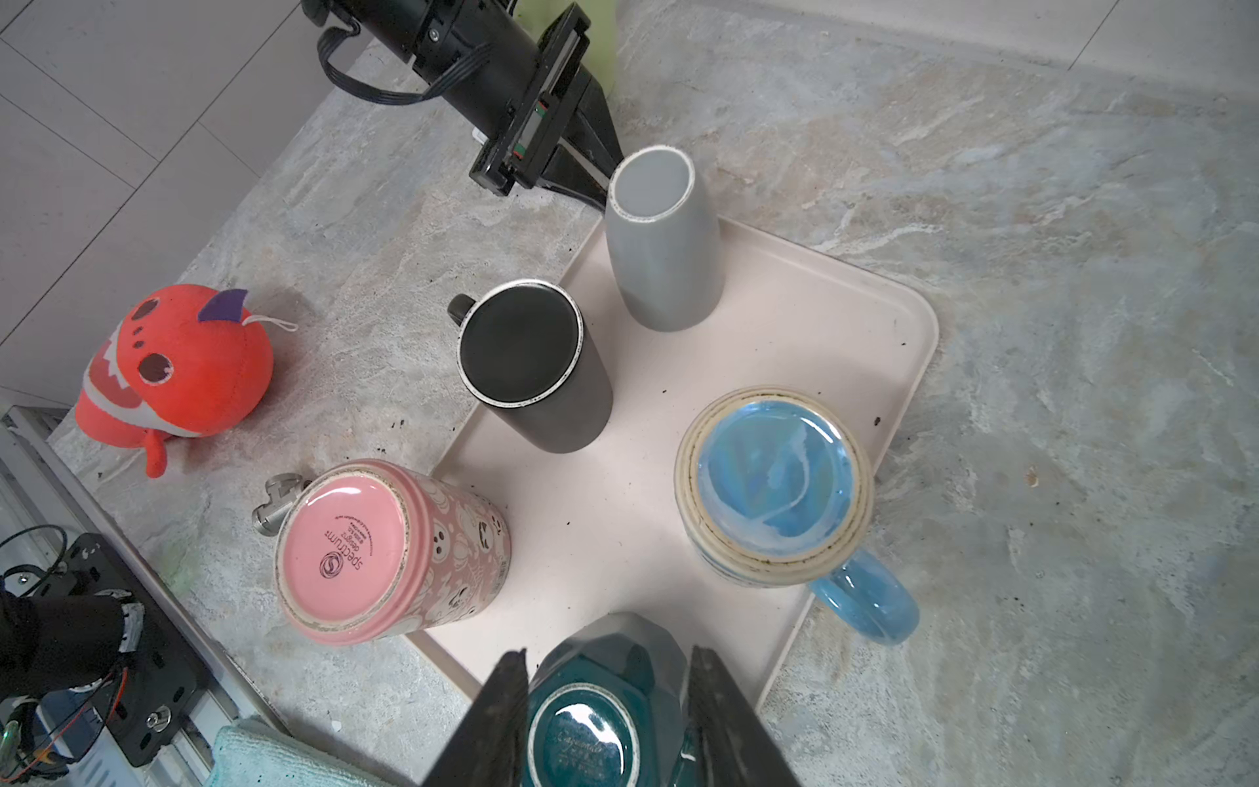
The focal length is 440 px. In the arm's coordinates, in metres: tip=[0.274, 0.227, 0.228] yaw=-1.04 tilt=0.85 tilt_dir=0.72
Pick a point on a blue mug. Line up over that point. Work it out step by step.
Blue mug: pixel (771, 471)
Spot straight below the gripper: (669, 630)
Error right in the picture ≈ 0.055 m
Error up in the picture ≈ 0.064 m
Picture right, in the arm's axes = (cos(yaw), sin(yaw)) = (cos(-1.04), sin(-1.04)) = (0.506, -0.862)
Picture up, in the arm's axes = (-sin(yaw), cos(yaw)) = (0.862, 0.506)
Move = error right × picture right + error up × picture up = 0.055 × (0.506, -0.862) + 0.064 × (0.862, 0.506) = (0.083, -0.015) m
Goal = tip + move = (0.274, 0.227) + (0.083, -0.015) = (0.357, 0.212) m
Distance to move = √(0.083² + (-0.015)²) = 0.084 m
Lined up already (within 0.02 m)? 0.084 ≥ 0.02, so no
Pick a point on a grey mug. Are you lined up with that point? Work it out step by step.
Grey mug: pixel (661, 220)
Spot straight below the gripper: (669, 630)
Error right in the picture ≈ 0.014 m
Error up in the picture ≈ 0.219 m
Picture right, in the arm's axes = (cos(yaw), sin(yaw)) = (cos(-1.04), sin(-1.04)) = (0.506, -0.862)
Picture up, in the arm's axes = (-sin(yaw), cos(yaw)) = (0.862, 0.506)
Move = error right × picture right + error up × picture up = 0.014 × (0.506, -0.862) + 0.219 × (0.862, 0.506) = (0.196, 0.099) m
Goal = tip + move = (0.274, 0.227) + (0.196, 0.099) = (0.470, 0.326) m
Distance to move = √(0.196² + 0.099²) = 0.220 m
Lined up (within 0.02 m)? 0.220 ≥ 0.02, so no
